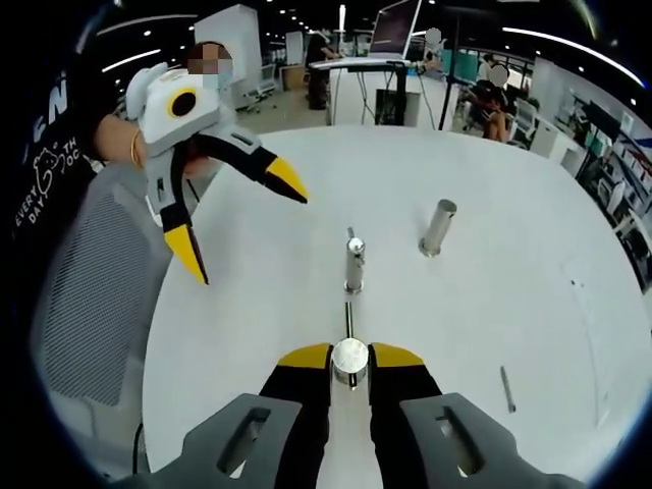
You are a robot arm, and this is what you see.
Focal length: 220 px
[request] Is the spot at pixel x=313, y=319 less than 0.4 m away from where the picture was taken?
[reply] yes
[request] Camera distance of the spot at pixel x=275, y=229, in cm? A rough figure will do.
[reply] around 25 cm
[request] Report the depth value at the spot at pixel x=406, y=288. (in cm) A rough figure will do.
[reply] around 20 cm
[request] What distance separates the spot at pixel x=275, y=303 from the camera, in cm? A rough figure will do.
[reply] around 19 cm
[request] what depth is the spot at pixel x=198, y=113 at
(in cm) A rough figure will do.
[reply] around 13 cm
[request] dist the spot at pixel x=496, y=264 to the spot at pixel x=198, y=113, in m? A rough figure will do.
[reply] around 0.35 m
